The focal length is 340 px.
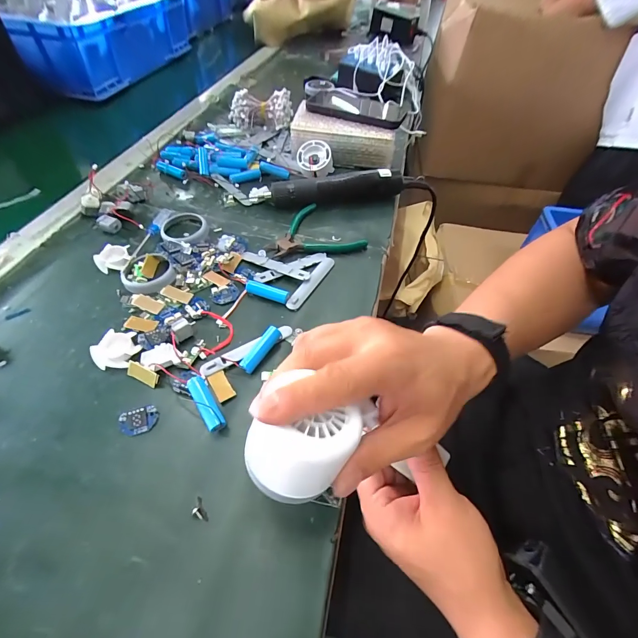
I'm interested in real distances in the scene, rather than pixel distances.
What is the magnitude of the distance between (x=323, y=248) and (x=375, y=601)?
39.4cm

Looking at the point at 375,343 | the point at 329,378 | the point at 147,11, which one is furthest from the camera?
the point at 147,11

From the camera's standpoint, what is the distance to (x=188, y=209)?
1.551 ft

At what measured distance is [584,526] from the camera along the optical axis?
0.849 feet

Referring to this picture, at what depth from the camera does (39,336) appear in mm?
333

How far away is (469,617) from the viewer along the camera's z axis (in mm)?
209

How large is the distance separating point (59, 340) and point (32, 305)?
0.059 m

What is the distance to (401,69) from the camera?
2.452 feet

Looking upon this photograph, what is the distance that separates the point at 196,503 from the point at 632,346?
0.360 m

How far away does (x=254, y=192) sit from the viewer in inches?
19.19

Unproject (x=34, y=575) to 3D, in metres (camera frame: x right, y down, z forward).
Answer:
(-0.183, 0.165, 0.218)

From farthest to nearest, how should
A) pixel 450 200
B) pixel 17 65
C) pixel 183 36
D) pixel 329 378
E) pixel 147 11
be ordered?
pixel 450 200 > pixel 183 36 > pixel 147 11 > pixel 17 65 > pixel 329 378

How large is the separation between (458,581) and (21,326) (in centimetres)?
43.5

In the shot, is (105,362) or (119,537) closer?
(119,537)

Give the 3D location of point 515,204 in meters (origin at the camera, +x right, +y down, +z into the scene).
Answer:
(0.682, -0.397, 1.175)

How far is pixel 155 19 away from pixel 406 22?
803mm

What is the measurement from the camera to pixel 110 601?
210 millimetres

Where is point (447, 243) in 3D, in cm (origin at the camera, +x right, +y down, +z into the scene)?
(38.8, -22.8, 102.5)

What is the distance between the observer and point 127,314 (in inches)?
13.94

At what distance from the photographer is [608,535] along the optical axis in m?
0.243

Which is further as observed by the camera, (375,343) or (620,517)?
(620,517)

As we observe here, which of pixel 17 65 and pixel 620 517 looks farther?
pixel 17 65

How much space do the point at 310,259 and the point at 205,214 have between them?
17.0 cm
